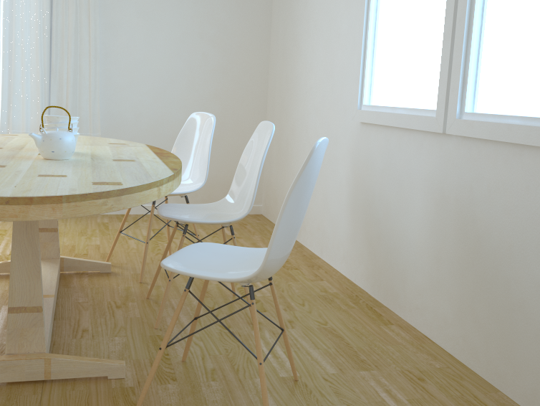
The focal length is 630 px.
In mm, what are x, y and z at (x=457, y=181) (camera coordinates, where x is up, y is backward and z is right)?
(90, -2612, 765)

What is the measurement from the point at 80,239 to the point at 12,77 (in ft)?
4.59

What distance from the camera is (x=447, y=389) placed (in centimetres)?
234

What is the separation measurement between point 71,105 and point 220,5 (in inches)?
55.8

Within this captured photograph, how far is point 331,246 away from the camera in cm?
393

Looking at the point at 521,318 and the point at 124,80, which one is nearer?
the point at 521,318

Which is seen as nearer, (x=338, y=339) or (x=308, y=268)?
(x=338, y=339)

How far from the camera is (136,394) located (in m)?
2.15

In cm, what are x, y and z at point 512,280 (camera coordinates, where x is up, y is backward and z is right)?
(-27, -229, 86)

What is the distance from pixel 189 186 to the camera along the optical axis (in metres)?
3.63

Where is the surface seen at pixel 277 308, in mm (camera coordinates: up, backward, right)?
(-370, -2237, 26)

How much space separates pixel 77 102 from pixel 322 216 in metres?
2.13

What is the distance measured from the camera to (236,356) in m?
2.51

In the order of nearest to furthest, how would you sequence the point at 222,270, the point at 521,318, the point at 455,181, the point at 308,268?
the point at 222,270, the point at 521,318, the point at 455,181, the point at 308,268

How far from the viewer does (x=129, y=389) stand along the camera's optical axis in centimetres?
218

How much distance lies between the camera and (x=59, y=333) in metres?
2.62

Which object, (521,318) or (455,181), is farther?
(455,181)

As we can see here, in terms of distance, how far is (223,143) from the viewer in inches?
206

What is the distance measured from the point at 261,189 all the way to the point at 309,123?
122cm

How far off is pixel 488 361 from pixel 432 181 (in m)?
0.79

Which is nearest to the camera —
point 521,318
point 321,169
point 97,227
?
point 521,318

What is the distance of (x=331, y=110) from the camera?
12.9 feet

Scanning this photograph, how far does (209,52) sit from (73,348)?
125 inches
